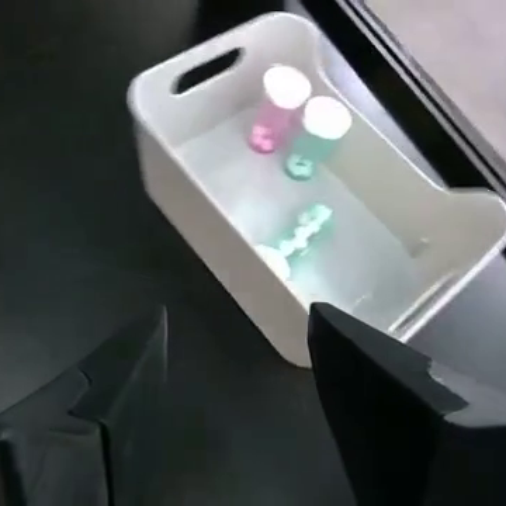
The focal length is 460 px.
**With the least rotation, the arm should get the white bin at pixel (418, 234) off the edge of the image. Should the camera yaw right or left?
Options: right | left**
left

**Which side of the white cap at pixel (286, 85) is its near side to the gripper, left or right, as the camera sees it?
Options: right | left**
left

